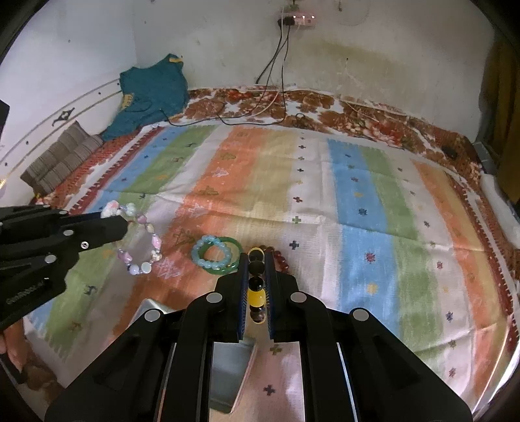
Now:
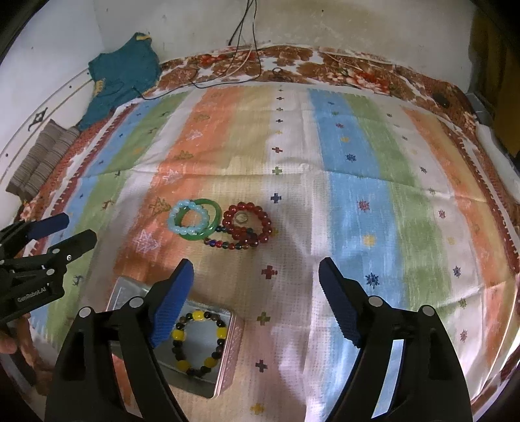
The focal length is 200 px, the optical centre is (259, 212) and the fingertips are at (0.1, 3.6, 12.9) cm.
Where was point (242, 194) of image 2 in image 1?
[264, 237]
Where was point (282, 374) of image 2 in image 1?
[289, 398]
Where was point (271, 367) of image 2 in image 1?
[279, 392]
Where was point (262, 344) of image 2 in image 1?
[272, 371]
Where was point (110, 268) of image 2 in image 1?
[128, 287]
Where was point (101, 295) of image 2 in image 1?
[116, 311]
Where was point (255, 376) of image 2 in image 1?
[263, 399]
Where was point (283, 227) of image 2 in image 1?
[299, 272]
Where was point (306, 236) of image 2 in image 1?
[318, 282]
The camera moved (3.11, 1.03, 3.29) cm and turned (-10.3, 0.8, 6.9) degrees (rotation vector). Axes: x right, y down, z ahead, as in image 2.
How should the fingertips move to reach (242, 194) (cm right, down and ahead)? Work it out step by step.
In image 1: (264, 237)
Lens distortion: small
Without the rotation = (264, 237) rotated by (10.3, -0.8, -6.9) degrees = (262, 200)
Shift in x = 262 - 242 = 20 px
Pixels from centre = 262 - 259 = 3 px
Depth = (focal length × move right - pixels from centre × move ahead) / shift = (200 × 3.11 - 3 × 3.29) / 20 = (622 - 9.87) / 20 = 612.13 / 20 = 30.6 cm
Right of the camera = (x - centre x) × depth / focal length = (242 - 259) × 30.6 / 200 = -2.6 cm
Down from the camera = (y - centre y) × depth / focal length = (194 - 212) × 30.6 / 200 = -2.8 cm
From the fingertips = (right, down, depth) - fingertips = (-2.6, -2.8, 30.6) - (0.1, 3.6, 12.9) = (-2.7, -6.4, 17.7) cm
Between the fingers? no
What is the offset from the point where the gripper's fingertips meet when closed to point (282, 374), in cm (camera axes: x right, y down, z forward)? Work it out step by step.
In image 1: (289, 398)
Lens distortion: too large to triangulate
Estimated depth ≈ 15.9 cm
Right of the camera ≈ 2.5 cm
Down from the camera ≈ 17.2 cm
From the fingertips = (right, down, depth) - fingertips = (2.5, 17.2, 15.9) - (0.1, 3.6, 12.9) = (2.4, 13.6, 3.0) cm
Between the fingers? no
